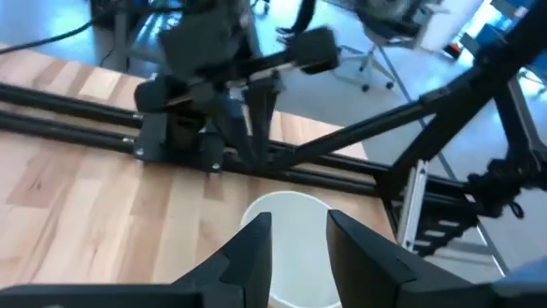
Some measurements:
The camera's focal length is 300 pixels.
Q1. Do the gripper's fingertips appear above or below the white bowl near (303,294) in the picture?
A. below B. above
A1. B

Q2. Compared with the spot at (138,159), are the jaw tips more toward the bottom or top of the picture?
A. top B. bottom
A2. B

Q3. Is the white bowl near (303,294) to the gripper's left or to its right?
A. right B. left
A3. A

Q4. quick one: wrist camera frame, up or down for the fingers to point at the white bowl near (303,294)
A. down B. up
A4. A

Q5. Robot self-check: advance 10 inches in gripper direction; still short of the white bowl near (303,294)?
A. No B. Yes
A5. A

